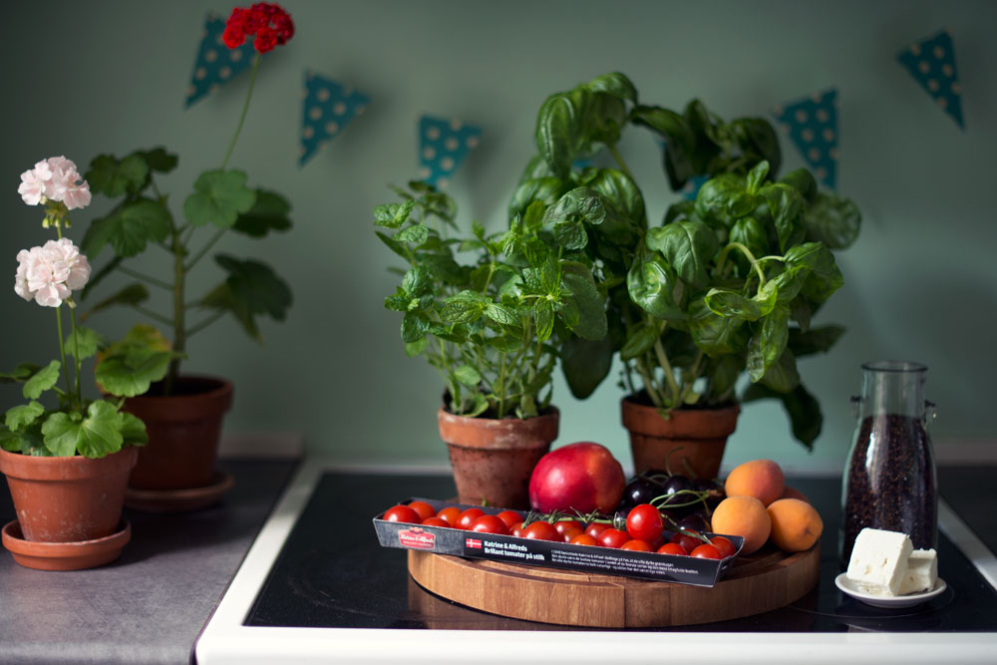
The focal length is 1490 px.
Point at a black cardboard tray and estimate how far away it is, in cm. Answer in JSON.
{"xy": [550, 551], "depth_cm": 106.4}
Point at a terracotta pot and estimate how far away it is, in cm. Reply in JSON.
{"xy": [496, 455], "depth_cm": 118.9}
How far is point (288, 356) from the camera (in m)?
1.486
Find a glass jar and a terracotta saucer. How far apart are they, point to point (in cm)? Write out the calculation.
Glass jar: pixel (890, 458), depth ≈ 114.7 cm
Terracotta saucer: pixel (179, 497), depth ≈ 129.2 cm
Offset in the image plane ≈ 58.1 cm
Depth offset = 129.2 − 114.7 = 14.5 cm
Distance = √(offset in the image plane² + depth offset²) = √(58.1² + 14.5²) = 59.9 cm
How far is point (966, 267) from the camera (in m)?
1.472
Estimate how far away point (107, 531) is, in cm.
117.0
